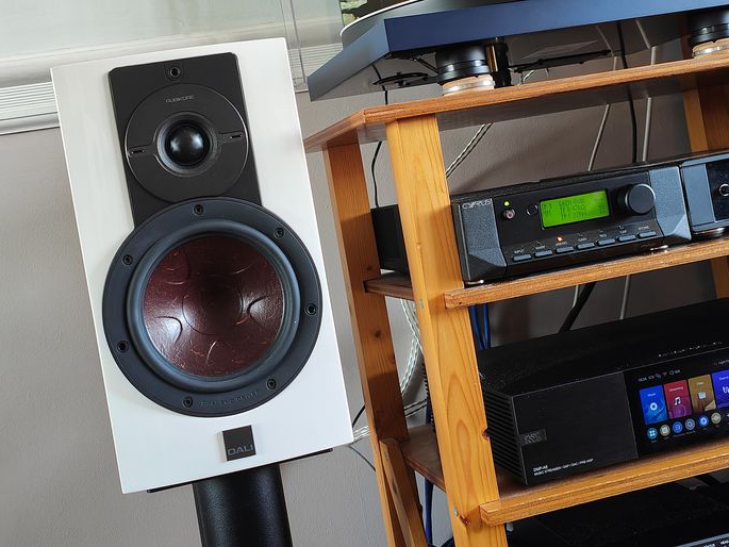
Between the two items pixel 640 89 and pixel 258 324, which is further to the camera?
pixel 640 89

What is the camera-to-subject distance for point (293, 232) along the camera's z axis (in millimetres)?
889

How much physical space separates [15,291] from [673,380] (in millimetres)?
844

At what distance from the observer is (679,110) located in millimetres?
1401

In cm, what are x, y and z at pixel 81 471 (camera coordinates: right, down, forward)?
(-38, 27, 127)

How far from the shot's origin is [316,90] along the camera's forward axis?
1.06 meters

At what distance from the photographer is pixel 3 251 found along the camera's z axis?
4.08 ft

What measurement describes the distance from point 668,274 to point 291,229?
2.48ft

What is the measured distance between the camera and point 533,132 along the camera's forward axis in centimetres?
137

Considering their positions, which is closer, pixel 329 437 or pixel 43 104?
pixel 329 437

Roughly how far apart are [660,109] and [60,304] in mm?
909

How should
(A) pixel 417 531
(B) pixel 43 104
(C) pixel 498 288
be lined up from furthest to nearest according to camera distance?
(B) pixel 43 104 → (A) pixel 417 531 → (C) pixel 498 288

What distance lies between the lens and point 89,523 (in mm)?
1273

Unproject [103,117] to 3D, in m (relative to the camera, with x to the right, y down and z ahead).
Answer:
(-0.24, -0.14, 0.87)

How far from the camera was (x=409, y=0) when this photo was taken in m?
0.90

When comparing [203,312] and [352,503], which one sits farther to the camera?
[352,503]

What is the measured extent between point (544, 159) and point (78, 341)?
2.33ft

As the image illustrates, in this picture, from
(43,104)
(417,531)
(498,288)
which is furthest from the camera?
(43,104)

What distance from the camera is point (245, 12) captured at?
1.30 metres

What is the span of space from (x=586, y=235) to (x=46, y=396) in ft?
2.54

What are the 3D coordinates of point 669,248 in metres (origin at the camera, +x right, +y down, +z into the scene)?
(0.29, -0.02, 0.87)

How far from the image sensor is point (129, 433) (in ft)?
2.83

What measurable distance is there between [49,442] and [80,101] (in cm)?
57
